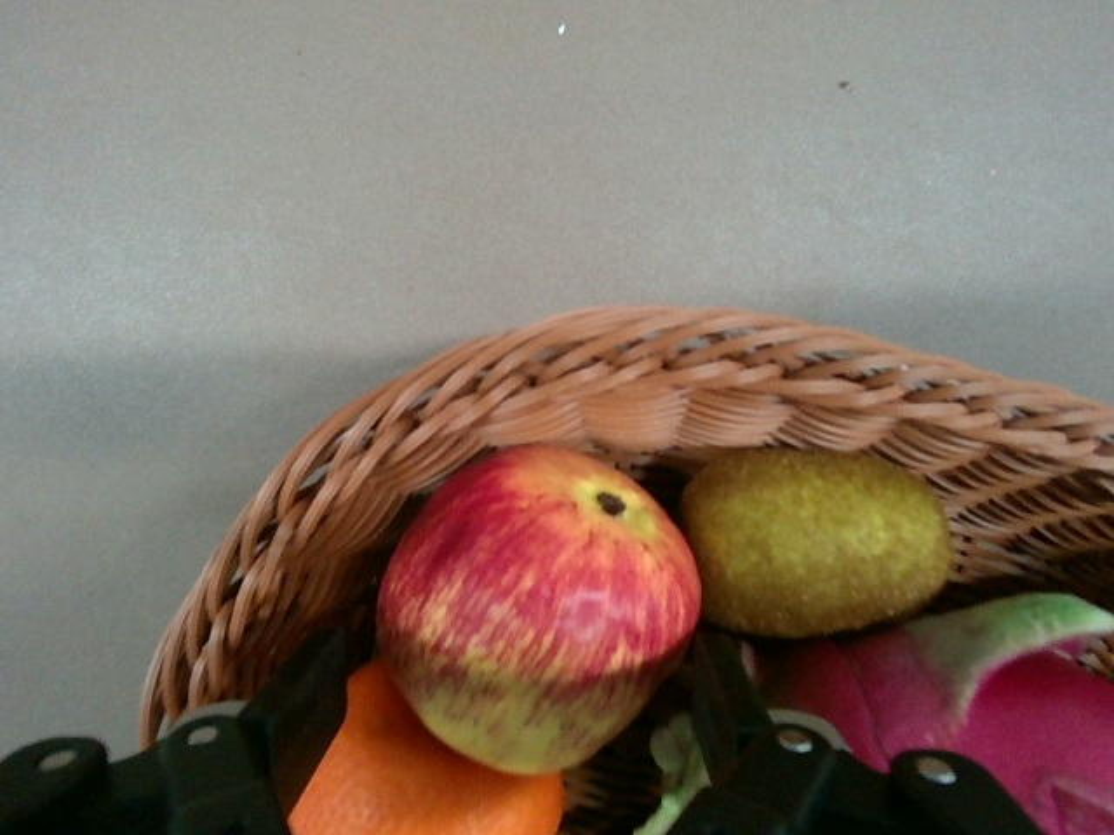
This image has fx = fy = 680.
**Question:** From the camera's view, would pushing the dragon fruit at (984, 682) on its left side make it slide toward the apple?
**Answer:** no

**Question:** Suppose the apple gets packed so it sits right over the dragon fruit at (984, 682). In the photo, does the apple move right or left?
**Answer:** right

